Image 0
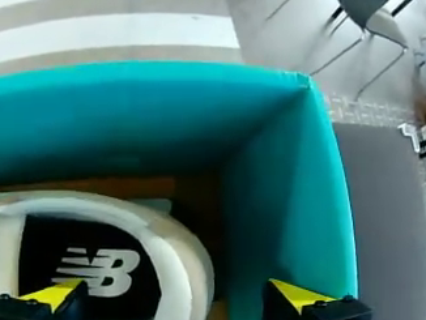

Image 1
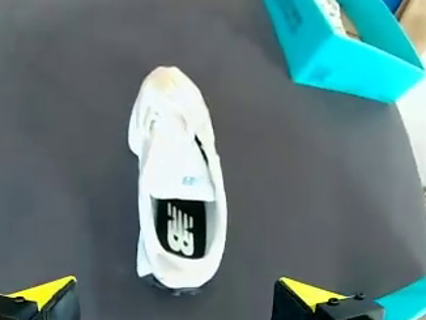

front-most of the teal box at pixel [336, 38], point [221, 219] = point [221, 219]
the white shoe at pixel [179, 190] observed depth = 10 in
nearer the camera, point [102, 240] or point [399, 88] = point [102, 240]
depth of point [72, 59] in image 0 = 41 in
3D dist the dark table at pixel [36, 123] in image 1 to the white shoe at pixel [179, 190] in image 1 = 10 in
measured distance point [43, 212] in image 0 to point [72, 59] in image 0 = 46 in
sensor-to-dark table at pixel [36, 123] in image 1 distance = 13 in
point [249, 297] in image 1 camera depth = 13 in
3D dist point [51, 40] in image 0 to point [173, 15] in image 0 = 24 in
